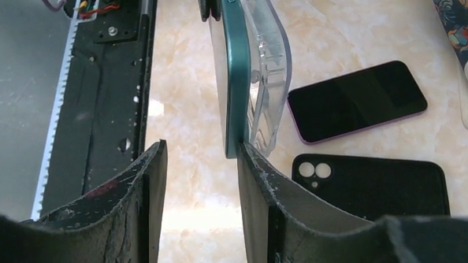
| fingertip-to-black phone at (373, 96) distance | 31 centimetres |
